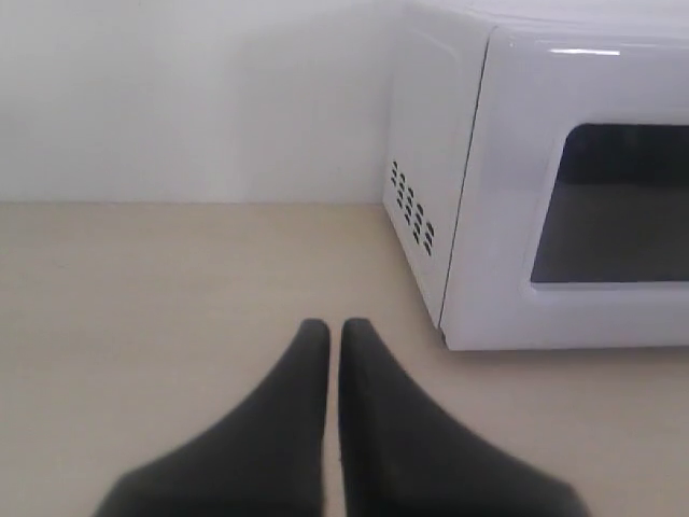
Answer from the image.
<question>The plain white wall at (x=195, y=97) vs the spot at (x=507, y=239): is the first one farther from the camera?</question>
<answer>Yes.</answer>
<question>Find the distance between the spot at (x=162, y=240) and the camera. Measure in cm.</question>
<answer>61.4 cm.</answer>
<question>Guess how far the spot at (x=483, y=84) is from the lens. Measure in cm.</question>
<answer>34.5 cm.</answer>
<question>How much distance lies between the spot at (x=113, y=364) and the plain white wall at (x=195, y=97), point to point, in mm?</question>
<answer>328 mm.</answer>
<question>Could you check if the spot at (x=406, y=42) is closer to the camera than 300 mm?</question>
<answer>No.</answer>
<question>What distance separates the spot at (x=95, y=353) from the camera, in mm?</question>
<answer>433 mm.</answer>
